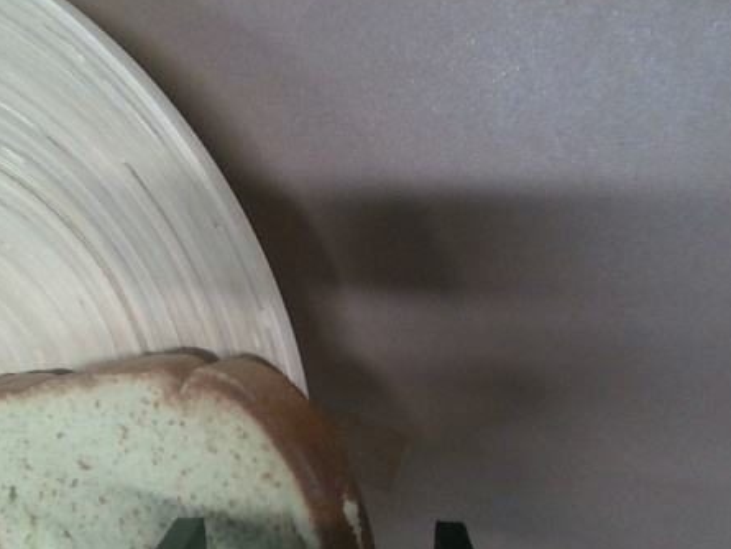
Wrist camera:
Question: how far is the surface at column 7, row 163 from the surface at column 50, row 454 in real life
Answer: Approx. 8.8 centimeters

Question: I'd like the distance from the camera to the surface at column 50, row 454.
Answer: Approx. 18.0 centimeters

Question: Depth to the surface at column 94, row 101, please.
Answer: Approx. 16.2 centimeters

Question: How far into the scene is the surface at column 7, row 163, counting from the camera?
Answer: Approx. 19.2 centimeters

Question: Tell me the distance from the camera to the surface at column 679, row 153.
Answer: Approx. 17.0 centimeters

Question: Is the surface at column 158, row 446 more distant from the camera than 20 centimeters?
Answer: No

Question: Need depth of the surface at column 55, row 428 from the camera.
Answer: Approx. 17.7 centimeters

